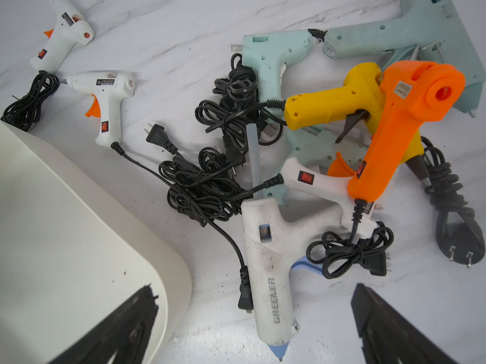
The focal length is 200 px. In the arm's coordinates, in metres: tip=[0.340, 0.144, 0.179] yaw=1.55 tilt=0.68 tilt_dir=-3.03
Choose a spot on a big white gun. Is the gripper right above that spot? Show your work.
Big white gun: at (268, 274)
Going straight down, the gripper lands at: (269, 261)
Gap right in the image ≈ -0.002 m
Gap up in the image ≈ -0.011 m
Image right, in the arm's axes = (cos(yaw), sin(yaw)) = (cos(1.55), sin(1.55)) = (0.021, 1.000)
Image up, in the arm's axes = (-sin(yaw), cos(yaw)) = (-1.000, 0.021)
Move = gap right × image right + gap up × image up = -0.002 × (0.021, 1.000) + (-0.011) × (-1.000, 0.021) = (0.011, -0.002) m
Target = tip + move = (0.340, 0.144) + (0.011, -0.002) = (0.351, 0.142) m
Length of the move = √(0.011² + (-0.002)²) = 0.011 m
Lined up (within 0.02 m)? 0.011 < 0.02, so yes
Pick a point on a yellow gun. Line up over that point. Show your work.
Yellow gun: at (328, 107)
Going straight down, the gripper lands at: (269, 261)
Gap right in the image ≈ 0.063 m
Gap up in the image ≈ 0.147 m
Image right, in the arm's axes = (cos(yaw), sin(yaw)) = (cos(1.55), sin(1.55)) = (0.021, 1.000)
Image up, in the arm's axes = (-sin(yaw), cos(yaw)) = (-1.000, 0.021)
Move = gap right × image right + gap up × image up = 0.063 × (0.021, 1.000) + 0.147 × (-1.000, 0.021) = (-0.146, 0.066) m
Target = tip + move = (0.340, 0.144) + (-0.146, 0.066) = (0.194, 0.210) m
Length of the move = √((-0.146)² + 0.066²) = 0.160 m
Already lined up (within 0.02 m)? 0.160 ≥ 0.02, so no
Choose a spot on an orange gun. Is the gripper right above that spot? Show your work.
Orange gun: at (391, 126)
Going straight down, the gripper lands at: (269, 261)
Gap right in the image ≈ 0.101 m
Gap up in the image ≈ 0.106 m
Image right, in the arm's axes = (cos(yaw), sin(yaw)) = (cos(1.55), sin(1.55)) = (0.021, 1.000)
Image up, in the arm's axes = (-sin(yaw), cos(yaw)) = (-1.000, 0.021)
Move = gap right × image right + gap up × image up = 0.101 × (0.021, 1.000) + 0.106 × (-1.000, 0.021) = (-0.104, 0.103) m
Target = tip + move = (0.340, 0.144) + (-0.104, 0.103) = (0.236, 0.247) m
Length of the move = √((-0.104)² + 0.103²) = 0.146 m
Lined up (within 0.02 m)? 0.146 ≥ 0.02, so no
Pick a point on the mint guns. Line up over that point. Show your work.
Mint guns: at (272, 60)
Going straight down, the gripper lands at: (269, 261)
Gap right in the image ≈ 0.004 m
Gap up in the image ≈ 0.221 m
Image right, in the arm's axes = (cos(yaw), sin(yaw)) = (cos(1.55), sin(1.55)) = (0.021, 1.000)
Image up, in the arm's axes = (-sin(yaw), cos(yaw)) = (-1.000, 0.021)
Move = gap right × image right + gap up × image up = 0.004 × (0.021, 1.000) + 0.221 × (-1.000, 0.021) = (-0.221, 0.009) m
Target = tip + move = (0.340, 0.144) + (-0.221, 0.009) = (0.119, 0.153) m
Length of the move = √((-0.221)² + 0.009²) = 0.221 m
Already lined up (within 0.02 m)? 0.221 ≥ 0.02, so no
